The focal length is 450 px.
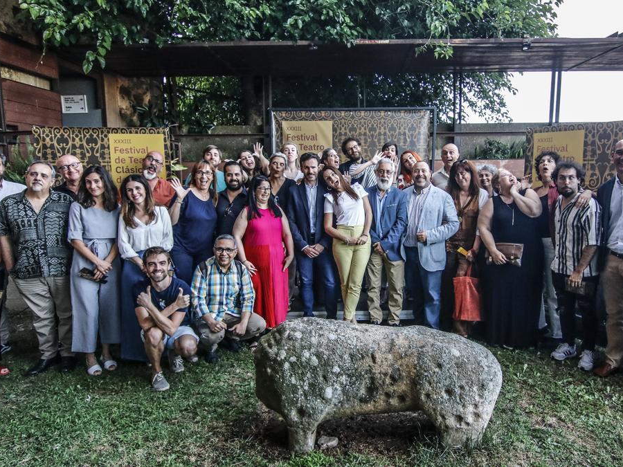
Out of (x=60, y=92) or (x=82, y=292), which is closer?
(x=82, y=292)

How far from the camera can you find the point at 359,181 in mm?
5547

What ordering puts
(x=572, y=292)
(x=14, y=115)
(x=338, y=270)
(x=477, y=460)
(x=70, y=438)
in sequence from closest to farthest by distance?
(x=477, y=460)
(x=70, y=438)
(x=572, y=292)
(x=338, y=270)
(x=14, y=115)

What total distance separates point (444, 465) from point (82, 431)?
2.55m

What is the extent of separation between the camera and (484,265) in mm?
4641

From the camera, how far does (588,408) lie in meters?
3.37

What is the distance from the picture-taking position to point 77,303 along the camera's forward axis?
441cm

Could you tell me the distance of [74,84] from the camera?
985 centimetres

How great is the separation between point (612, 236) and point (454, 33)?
7.52 m

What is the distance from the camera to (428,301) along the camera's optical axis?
188 inches

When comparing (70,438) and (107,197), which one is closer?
(70,438)

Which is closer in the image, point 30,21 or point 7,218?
point 7,218

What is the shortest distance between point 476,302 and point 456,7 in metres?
7.12

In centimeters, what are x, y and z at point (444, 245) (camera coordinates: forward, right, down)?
(471, 141, 12)

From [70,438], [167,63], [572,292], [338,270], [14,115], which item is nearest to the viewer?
[70,438]

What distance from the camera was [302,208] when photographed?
501 cm

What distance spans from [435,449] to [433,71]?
8939 mm

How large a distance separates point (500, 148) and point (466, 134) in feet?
2.60

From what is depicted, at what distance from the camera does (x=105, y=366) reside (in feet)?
14.8

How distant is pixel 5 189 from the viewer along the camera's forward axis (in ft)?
16.1

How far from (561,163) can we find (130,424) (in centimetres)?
430

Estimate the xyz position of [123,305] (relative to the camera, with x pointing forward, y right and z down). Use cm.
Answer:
(443, -175, 68)

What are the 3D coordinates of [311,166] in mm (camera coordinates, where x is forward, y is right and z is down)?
(5038, 13, -744)
